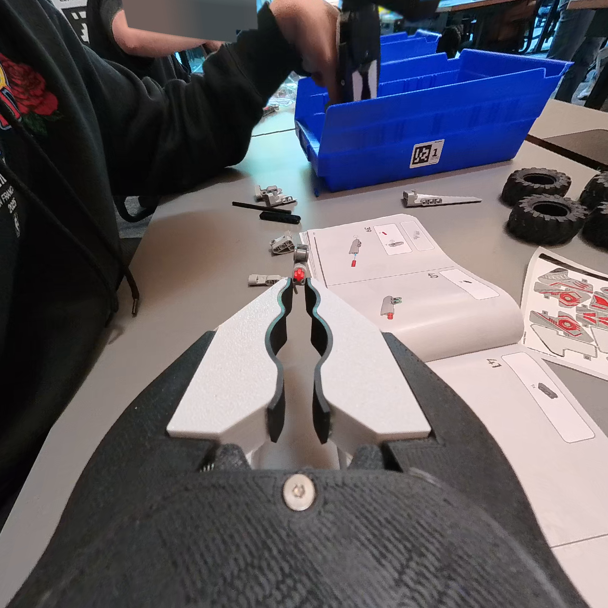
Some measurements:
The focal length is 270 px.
(1) Which of the sticker sheet at x=576, y=310 and point x=4, y=374 is at the front, depth-wise?
Solution: point x=4, y=374
(2) Which object has the greater depth, the open instruction booklet at x=412, y=282 or point x=337, y=142?
Solution: point x=337, y=142
(3) Is the table at x=193, y=261 at less than 16 cm from the camera? Yes or no?
Solution: no
(4) how far away is point x=556, y=137 from the camera in this shot
(in cm) Leave out the unit.
Solution: 42.0
(5) what is distance of point x=531, y=501 to the camera
(in cm) Leave out the unit.
Solution: 13.3
(6) Depth reading at point x=347, y=308, in cm? Leave out the unit.
Solution: 10.7
(7) Estimate depth: point x=308, y=280. (in cm) Leave out the unit.
Solution: 12.8
